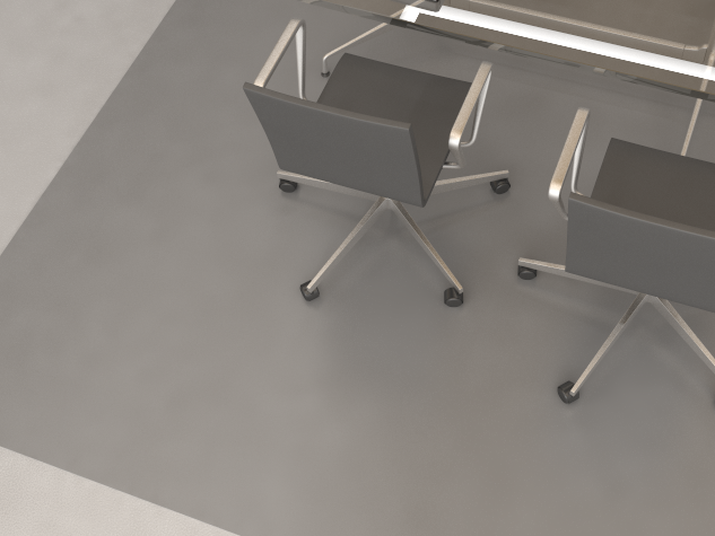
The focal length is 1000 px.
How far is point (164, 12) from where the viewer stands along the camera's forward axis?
3.71 meters

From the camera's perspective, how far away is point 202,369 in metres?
2.90

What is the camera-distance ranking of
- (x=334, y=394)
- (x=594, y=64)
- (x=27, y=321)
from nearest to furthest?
(x=594, y=64) → (x=334, y=394) → (x=27, y=321)

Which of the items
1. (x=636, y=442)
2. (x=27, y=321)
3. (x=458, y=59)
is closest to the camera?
(x=636, y=442)

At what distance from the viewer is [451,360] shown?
283 cm

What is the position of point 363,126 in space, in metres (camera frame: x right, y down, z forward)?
(0.01, -0.33, 2.33)

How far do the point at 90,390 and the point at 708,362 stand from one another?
5.68 feet

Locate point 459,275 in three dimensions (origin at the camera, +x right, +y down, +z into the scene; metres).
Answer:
(0.30, 0.02, 2.98)

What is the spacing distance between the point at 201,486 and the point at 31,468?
0.49m

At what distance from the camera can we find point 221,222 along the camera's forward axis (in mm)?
3176

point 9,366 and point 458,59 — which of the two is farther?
point 458,59

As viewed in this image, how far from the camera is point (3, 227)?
326 centimetres

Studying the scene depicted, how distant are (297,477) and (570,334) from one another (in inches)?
34.2

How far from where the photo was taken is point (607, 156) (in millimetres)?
2629

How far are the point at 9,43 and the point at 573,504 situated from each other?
2.57 metres

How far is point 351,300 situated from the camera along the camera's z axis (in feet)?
9.76

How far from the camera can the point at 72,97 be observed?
3532 mm

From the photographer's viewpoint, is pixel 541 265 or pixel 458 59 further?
pixel 458 59

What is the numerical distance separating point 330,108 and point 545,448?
3.54ft

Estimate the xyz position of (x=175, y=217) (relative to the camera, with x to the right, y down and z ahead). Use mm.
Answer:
(-572, -160, 3206)

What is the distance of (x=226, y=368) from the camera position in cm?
290

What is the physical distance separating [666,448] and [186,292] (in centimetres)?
146
